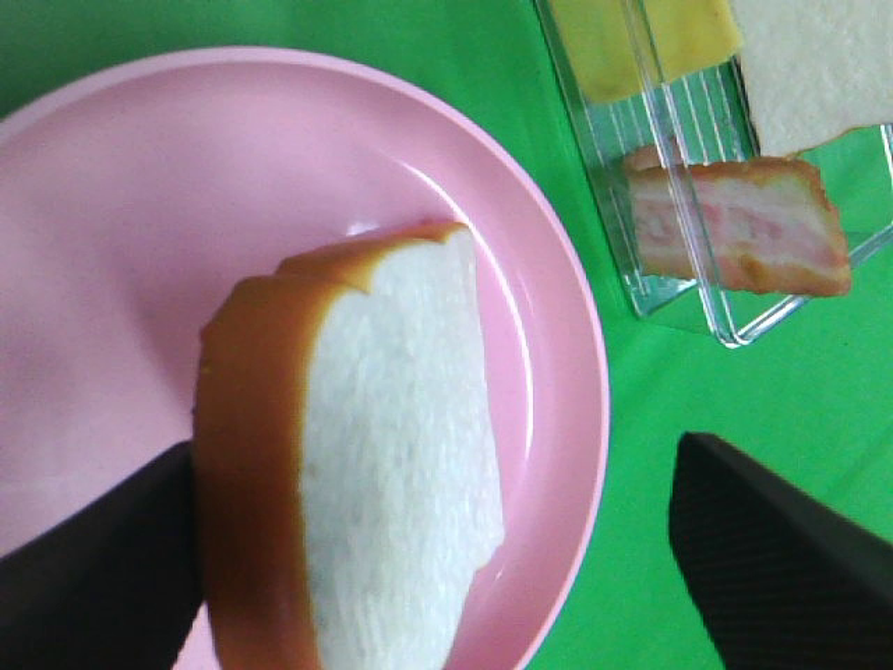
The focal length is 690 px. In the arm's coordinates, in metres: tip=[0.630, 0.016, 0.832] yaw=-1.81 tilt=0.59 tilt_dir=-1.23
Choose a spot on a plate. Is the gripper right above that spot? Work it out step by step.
Plate: at (162, 177)
Where the gripper would land: (276, 391)
Gap right in the picture ~ -0.032 m
Gap up in the picture ~ 0.060 m
Picture right, in the arm's axes = (cos(yaw), sin(yaw)) = (cos(-1.81), sin(-1.81)) = (-0.237, -0.972)
Picture up, in the arm's axes = (-sin(yaw), cos(yaw)) = (0.972, -0.237)
Move = gap right * picture right + gap up * picture up = -0.032 * (-0.237, -0.972) + 0.060 * (0.972, -0.237) = (0.066, 0.017) m
Target = tip + move = (0.630, 0.016) + (0.066, 0.017) = (0.696, 0.033) m
Distance to move = sqrt(0.066**2 + 0.017**2) = 0.068 m
Lined up (within 0.02 m)? 0.068 >= 0.02, so no
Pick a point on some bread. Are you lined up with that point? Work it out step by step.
Bread: at (816, 56)
Where the gripper would land: (276, 391)
Gap right in the picture ~ 0.212 m
Gap up in the picture ~ 0.126 m
Picture right, in the arm's axes = (cos(yaw), sin(yaw)) = (cos(-1.81), sin(-1.81)) = (-0.237, -0.972)
Picture up, in the arm's axes = (-sin(yaw), cos(yaw)) = (0.972, -0.237)
Move = gap right * picture right + gap up * picture up = 0.212 * (-0.237, -0.972) + 0.126 * (0.972, -0.237) = (0.072, -0.236) m
Target = tip + move = (0.630, 0.016) + (0.072, -0.236) = (0.702, -0.220) m
Distance to move = sqrt(0.072**2 + (-0.236)**2) = 0.247 m
Lined up (within 0.02 m)? 0.247 >= 0.02, so no
